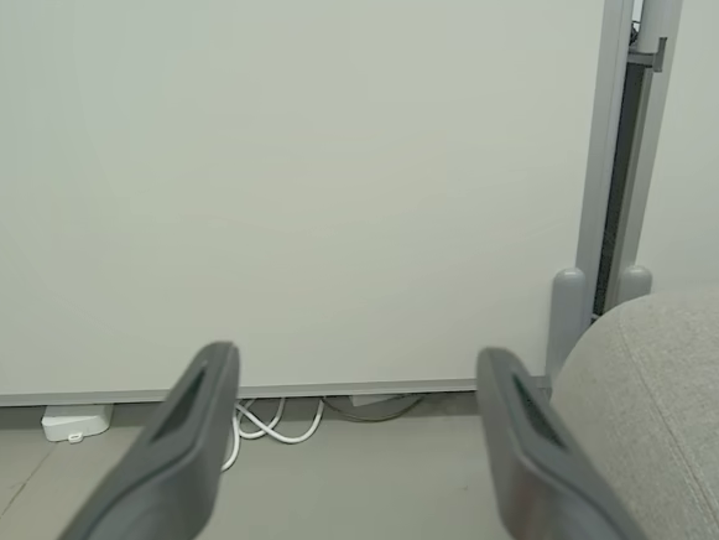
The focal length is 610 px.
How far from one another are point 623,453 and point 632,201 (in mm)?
433

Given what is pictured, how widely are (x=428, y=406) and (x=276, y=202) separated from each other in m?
0.393

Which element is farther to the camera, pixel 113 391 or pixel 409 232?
pixel 113 391

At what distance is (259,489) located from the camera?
770mm

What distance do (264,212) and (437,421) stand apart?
1.290ft

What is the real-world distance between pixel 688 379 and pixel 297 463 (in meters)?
0.567

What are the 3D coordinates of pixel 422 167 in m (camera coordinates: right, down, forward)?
(0.071, -0.115, 0.706)

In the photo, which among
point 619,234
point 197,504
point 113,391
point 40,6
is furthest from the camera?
point 113,391

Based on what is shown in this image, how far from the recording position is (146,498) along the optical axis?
7.1cm

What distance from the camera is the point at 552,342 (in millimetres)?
795

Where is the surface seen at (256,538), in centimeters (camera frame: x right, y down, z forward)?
(-12.5, 32.2, 69.7)

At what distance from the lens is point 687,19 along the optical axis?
0.626 meters

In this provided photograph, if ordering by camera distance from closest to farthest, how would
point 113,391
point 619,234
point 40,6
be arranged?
1. point 40,6
2. point 619,234
3. point 113,391

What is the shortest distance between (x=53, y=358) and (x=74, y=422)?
4.52 inches

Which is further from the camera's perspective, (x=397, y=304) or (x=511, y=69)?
(x=397, y=304)

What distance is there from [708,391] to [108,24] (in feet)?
2.130

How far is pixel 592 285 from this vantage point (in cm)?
76.3

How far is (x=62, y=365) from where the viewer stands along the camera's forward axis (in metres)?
0.845

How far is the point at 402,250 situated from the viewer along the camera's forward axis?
752mm

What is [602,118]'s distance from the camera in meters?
0.674

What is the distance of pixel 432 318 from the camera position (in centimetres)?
79.1

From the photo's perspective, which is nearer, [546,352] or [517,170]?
[517,170]

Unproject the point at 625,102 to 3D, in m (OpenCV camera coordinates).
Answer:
(0.290, -0.182, 0.674)
